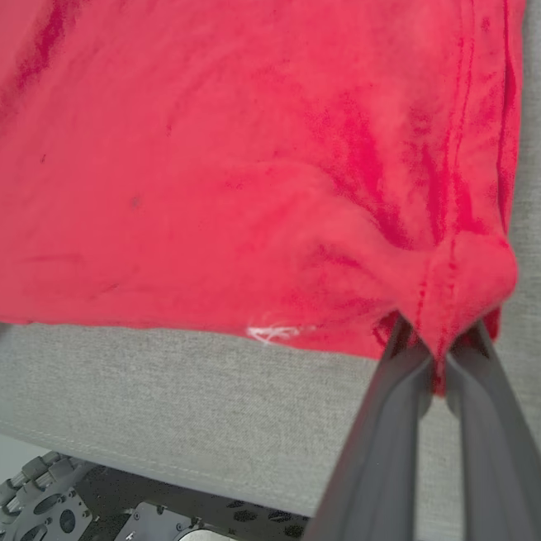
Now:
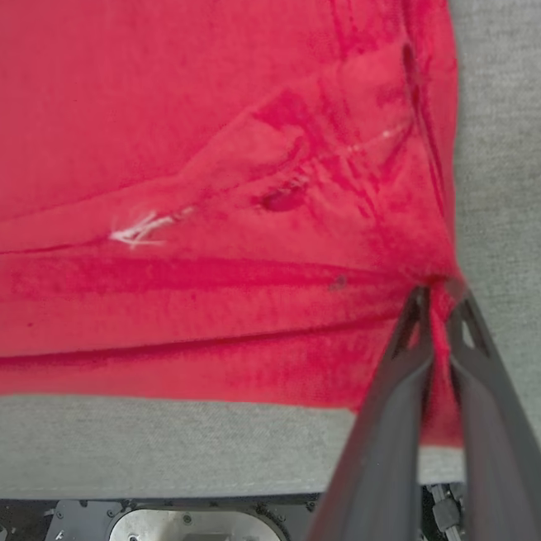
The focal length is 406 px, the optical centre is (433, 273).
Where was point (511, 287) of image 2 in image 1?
out of view
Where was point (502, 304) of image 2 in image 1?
out of view
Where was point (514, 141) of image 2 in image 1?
out of view
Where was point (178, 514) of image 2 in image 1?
out of view
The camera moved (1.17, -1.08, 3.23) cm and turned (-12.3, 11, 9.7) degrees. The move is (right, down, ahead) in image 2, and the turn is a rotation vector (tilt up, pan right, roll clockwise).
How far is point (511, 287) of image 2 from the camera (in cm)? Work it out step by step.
Match in image 1: out of view, so can't triangulate
Estimated depth ≈ 12.2 cm
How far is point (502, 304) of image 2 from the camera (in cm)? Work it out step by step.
Match in image 1: out of view, so can't triangulate
Estimated depth ≈ 12.3 cm
